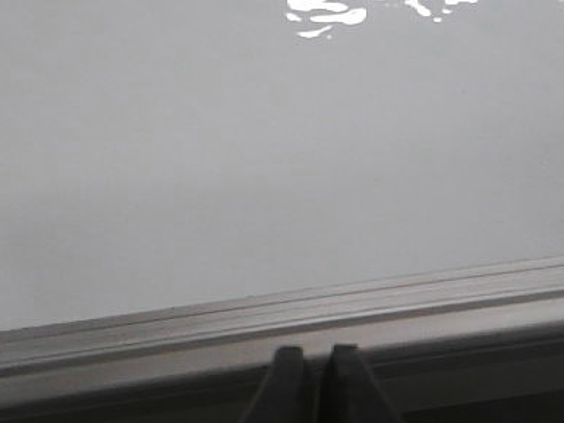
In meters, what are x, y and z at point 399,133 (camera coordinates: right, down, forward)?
(0.033, -0.022, 0.199)

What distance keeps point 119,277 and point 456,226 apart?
0.091m

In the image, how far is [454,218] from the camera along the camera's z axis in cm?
19.4

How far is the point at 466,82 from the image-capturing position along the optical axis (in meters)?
0.200

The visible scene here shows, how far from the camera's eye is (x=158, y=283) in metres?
0.192

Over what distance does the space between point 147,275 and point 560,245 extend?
0.362ft

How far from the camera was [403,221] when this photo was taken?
19.4 cm

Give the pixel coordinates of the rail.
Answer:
(287, 312)

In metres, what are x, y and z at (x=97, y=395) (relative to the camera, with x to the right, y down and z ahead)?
(-0.042, 0.042, 0.168)

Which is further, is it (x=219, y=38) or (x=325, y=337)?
(x=219, y=38)

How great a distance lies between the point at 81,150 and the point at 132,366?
0.063 meters

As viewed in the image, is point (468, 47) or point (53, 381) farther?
point (468, 47)

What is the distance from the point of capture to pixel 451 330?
0.174 meters

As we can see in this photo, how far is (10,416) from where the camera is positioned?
167mm

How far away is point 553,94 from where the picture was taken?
0.651 feet

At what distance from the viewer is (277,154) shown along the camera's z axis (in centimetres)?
19.8

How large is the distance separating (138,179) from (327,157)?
52mm
